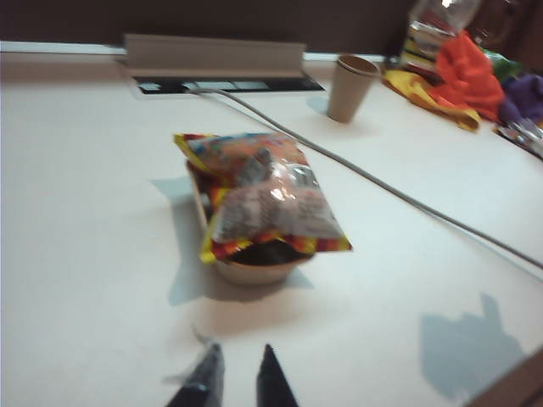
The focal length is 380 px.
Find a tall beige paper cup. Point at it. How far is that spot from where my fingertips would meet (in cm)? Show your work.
Where the fingertips would meet: pixel (241, 358), depth ≈ 9.5 cm
Tall beige paper cup: pixel (355, 74), depth ≈ 64.6 cm
Ahead = object depth − fingertip depth = 64.6 − 9.5 = 55.1 cm
Right of the fingertips ≈ 13.7 cm
Down from the fingertips ≈ -25.6 cm
Total distance = √(ahead² + right² + down²) = √(55.1² + 13.7² + (-25.6)²) = 62.3 cm
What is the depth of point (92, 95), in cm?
57.0
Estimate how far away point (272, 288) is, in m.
0.39
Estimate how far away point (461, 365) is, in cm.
37.8
